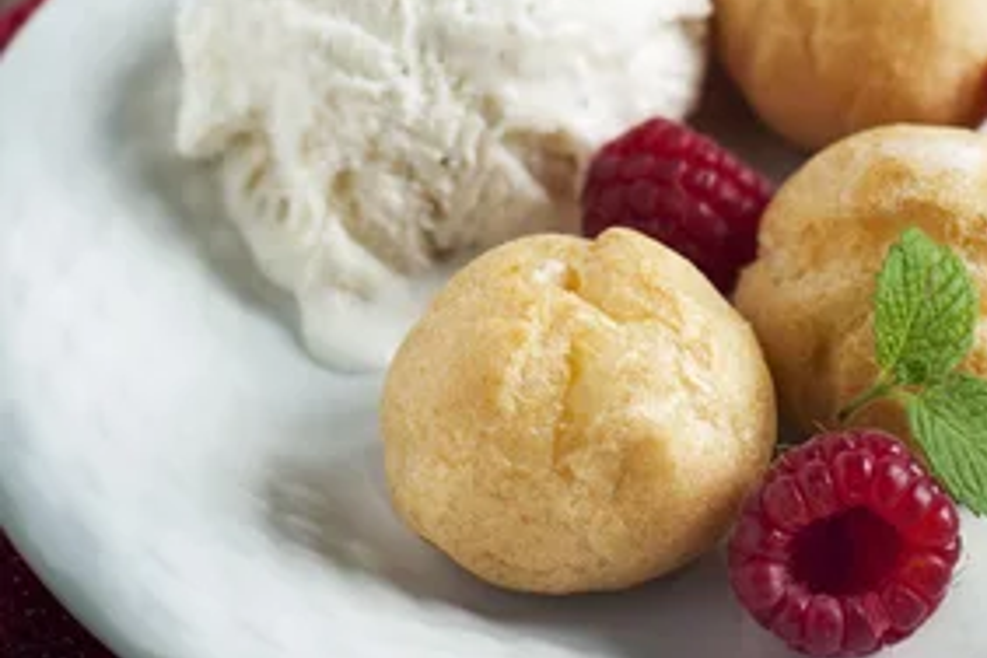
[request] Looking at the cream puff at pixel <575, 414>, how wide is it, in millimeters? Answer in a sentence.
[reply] Edge to edge, the cream puff at pixel <575, 414> spans 40 mm.
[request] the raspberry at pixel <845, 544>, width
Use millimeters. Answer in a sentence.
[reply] The true width of the raspberry at pixel <845, 544> is 22 mm.
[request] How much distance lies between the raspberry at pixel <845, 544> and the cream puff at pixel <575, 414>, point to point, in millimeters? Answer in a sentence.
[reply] As the crow flies, the raspberry at pixel <845, 544> to the cream puff at pixel <575, 414> is 30 mm.
